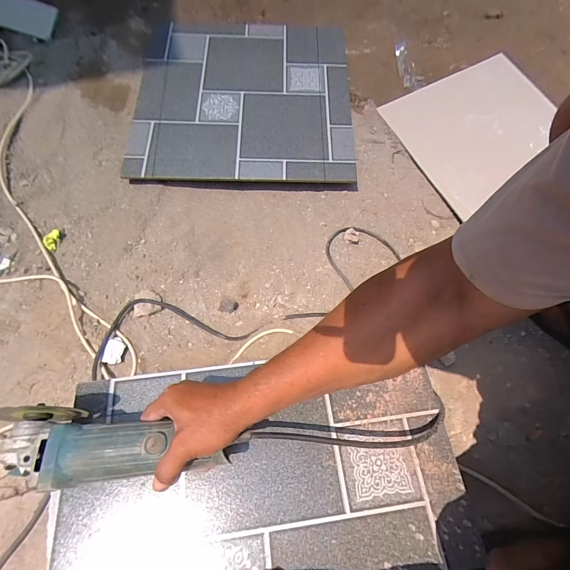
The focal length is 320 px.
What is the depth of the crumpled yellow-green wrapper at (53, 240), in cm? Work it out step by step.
Edges: (54, 229), (54, 252)
Physical size ≈ 4.8 cm
Apparent size = 252 − 229 = 23 px
Distance from the camera = focal length × physical size / apparent size = 320 × 4.8 / 23 = 66.8 cm
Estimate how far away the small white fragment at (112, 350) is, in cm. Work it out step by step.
Edges: (119, 337), (110, 365)
Physical size ≈ 5.3 cm
Apparent size = √((119 − 110)² + (365 − 337)²) = 29 px
Distance from the camera = focal length × physical size / apparent size = 320 × 5.3 / 29 = 58.5 cm
